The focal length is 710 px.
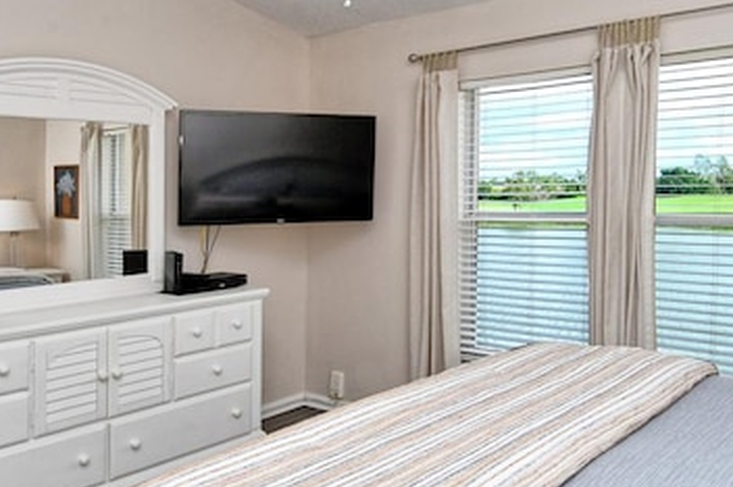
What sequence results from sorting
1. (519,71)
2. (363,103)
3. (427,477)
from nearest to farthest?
(427,477)
(519,71)
(363,103)

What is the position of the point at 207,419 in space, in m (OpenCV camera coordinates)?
(-0.75, 0.83, 3.45)

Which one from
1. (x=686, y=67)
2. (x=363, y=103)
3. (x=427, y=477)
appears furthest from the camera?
(x=363, y=103)

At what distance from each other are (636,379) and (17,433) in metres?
2.27

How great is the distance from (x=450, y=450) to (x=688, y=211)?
2.02 metres

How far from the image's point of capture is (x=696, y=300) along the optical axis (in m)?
3.05

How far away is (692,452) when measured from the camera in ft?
5.29

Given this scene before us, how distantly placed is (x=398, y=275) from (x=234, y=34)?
1689mm

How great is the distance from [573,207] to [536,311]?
0.57 meters

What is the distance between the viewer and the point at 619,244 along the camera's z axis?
317 cm

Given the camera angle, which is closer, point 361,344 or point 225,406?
point 225,406

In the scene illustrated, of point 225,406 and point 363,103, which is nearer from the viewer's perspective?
point 225,406

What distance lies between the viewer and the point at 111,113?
3409 mm

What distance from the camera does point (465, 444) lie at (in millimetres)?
1588

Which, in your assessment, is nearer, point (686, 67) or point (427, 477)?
point (427, 477)

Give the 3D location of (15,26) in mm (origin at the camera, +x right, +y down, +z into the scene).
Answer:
(-1535, -960, 3160)

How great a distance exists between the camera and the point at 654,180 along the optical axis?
3.08 m

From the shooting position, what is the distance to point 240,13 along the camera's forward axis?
4.08 meters

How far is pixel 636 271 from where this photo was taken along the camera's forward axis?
3.11m

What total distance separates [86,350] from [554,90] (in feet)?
8.13

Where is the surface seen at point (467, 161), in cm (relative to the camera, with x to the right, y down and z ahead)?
(56, -46, 386)

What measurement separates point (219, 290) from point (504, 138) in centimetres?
168

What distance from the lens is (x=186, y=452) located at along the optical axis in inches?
133
